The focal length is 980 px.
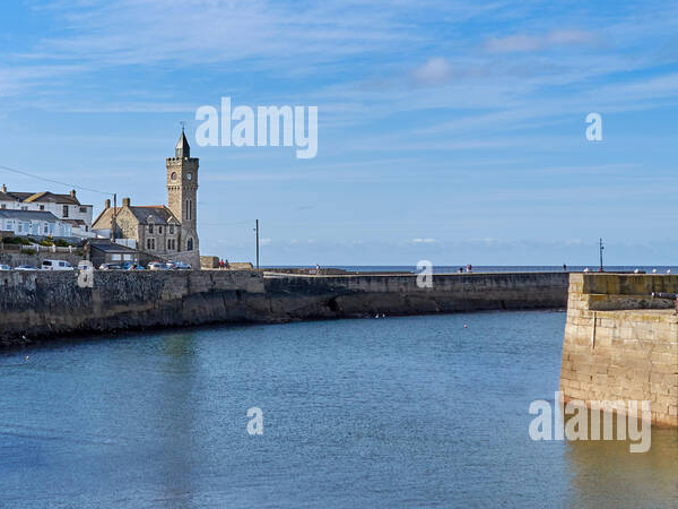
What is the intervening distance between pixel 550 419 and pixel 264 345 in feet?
100

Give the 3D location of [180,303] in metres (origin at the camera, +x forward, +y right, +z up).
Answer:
(73.42, -12.00, -3.68)

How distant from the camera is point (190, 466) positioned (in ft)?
74.2

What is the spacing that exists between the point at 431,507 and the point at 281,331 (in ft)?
167

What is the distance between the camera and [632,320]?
91.9 feet

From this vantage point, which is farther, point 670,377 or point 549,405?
point 549,405

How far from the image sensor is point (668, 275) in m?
34.4

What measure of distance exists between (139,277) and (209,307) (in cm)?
769

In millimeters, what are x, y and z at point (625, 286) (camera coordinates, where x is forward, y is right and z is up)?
(32074, 9005, -971)

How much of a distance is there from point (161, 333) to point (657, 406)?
44.5 m

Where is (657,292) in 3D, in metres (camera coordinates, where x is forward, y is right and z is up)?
(32.30, 10.04, -1.15)

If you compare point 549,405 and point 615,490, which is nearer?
point 615,490

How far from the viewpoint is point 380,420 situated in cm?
3034

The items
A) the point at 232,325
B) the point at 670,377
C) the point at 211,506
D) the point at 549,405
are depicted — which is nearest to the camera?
the point at 211,506

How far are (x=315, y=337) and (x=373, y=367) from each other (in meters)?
18.4

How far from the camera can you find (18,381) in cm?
3703

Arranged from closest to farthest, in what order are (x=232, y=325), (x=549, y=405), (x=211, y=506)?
(x=211, y=506), (x=549, y=405), (x=232, y=325)

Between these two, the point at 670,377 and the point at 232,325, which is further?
the point at 232,325

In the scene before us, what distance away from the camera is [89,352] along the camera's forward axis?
51.1 meters

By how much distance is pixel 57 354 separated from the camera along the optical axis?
161 ft

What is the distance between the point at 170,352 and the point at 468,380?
743 inches

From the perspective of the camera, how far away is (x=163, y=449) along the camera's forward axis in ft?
80.9

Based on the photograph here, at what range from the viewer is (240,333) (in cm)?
6820
